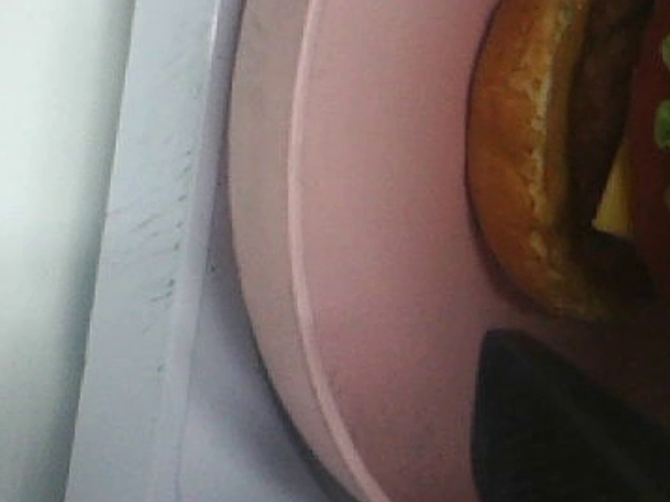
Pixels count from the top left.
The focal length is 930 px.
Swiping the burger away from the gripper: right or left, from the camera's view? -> Right
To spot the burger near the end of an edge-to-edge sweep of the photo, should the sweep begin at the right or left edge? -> Left
